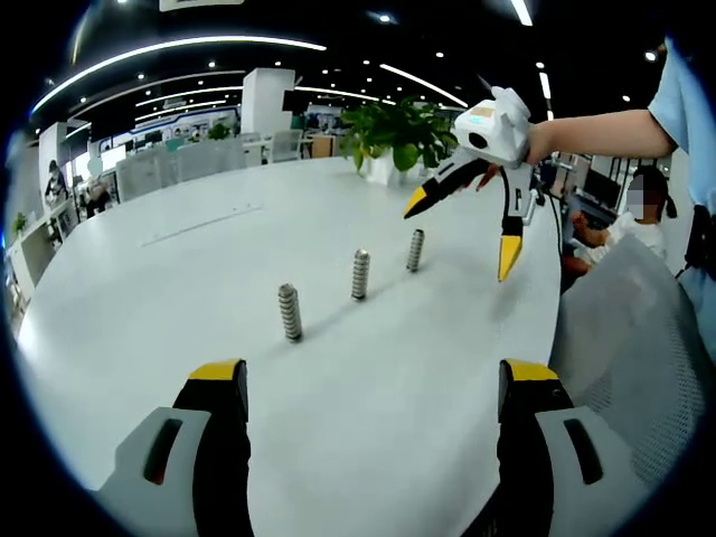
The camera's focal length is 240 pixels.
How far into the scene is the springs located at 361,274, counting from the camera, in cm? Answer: 23.8 centimeters
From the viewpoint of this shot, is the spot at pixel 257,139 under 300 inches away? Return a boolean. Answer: true
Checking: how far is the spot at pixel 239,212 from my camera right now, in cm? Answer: 45.6 centimeters
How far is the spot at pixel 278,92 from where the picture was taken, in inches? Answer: 154.8 inches
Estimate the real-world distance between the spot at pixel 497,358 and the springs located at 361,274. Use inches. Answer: 6.4 inches
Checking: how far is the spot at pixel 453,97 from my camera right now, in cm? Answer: 483.1 centimeters
